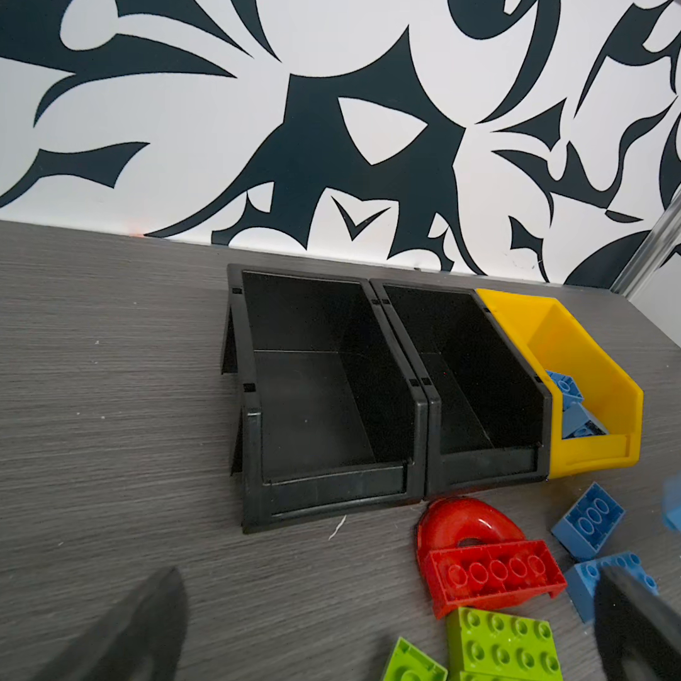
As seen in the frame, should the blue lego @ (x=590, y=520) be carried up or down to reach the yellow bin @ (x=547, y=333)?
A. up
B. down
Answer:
A
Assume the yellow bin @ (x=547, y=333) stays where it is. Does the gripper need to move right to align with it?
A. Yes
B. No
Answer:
A
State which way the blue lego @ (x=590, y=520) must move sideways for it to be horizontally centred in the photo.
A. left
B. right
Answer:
A
